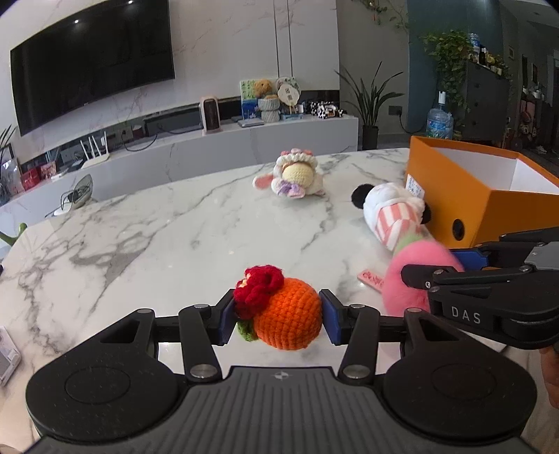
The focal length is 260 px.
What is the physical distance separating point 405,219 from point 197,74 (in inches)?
64.67

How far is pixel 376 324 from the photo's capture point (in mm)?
86

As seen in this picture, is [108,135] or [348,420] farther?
[108,135]

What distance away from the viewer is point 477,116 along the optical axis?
190.8cm

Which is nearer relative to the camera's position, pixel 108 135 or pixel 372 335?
pixel 372 335

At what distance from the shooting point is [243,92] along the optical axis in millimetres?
1529

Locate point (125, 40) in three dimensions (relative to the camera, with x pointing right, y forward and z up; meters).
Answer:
(-0.917, 1.005, 1.135)

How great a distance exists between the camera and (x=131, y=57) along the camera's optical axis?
1.083m

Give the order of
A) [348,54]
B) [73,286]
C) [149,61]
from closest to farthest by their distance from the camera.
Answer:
[73,286] → [149,61] → [348,54]

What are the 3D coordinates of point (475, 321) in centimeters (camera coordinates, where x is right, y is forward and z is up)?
(9.4, 9.5, -4.2)

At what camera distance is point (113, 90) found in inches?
45.37

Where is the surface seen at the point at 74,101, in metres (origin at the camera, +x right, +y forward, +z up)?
(-1.275, 1.072, 0.817)

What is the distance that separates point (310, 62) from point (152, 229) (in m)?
1.732

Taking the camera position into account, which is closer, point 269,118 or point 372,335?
point 372,335

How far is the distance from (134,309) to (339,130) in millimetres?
1679

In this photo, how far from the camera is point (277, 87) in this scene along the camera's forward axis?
1.543 m

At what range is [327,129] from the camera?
1.602 meters

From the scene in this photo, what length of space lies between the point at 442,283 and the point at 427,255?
40 millimetres

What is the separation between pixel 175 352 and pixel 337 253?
0.715 ft

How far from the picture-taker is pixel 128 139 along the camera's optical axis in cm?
143.3

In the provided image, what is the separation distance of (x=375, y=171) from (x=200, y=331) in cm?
53.6

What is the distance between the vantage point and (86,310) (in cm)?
24.7

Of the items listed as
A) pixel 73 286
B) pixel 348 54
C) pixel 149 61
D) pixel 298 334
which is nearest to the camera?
pixel 298 334
